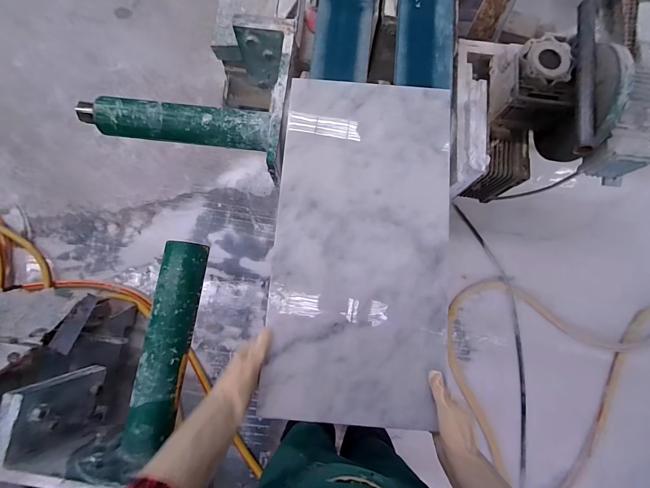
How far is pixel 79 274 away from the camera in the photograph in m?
1.155

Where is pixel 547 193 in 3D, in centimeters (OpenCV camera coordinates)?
(102.0, -23.1, 145.3)

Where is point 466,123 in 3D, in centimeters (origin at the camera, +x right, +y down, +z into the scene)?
(28.1, -24.0, 62.9)

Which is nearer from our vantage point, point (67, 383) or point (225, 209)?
point (67, 383)

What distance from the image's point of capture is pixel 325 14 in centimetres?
64.1

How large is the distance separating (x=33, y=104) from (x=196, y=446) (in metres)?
1.503

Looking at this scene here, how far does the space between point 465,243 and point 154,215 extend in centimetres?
124.2

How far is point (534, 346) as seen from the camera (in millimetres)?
1208

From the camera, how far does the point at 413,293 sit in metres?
0.531

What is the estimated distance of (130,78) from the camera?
1.330m

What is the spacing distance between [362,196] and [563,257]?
4.893 feet

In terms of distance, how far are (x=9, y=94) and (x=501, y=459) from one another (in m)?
2.295

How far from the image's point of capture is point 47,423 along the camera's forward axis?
549mm

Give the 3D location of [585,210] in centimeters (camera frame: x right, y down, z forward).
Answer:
(114.6, -14.6, 139.0)

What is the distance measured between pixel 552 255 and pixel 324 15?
1.564 m

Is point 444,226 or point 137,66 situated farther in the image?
point 137,66

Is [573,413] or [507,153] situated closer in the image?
[507,153]

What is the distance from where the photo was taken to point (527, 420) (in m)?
1.180

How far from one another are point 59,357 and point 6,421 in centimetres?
37.3

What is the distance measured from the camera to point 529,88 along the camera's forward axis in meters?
0.545

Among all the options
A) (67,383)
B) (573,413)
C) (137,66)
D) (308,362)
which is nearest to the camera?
(308,362)

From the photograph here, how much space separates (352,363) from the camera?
509mm

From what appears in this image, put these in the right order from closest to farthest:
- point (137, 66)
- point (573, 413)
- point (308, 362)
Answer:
point (308, 362)
point (573, 413)
point (137, 66)
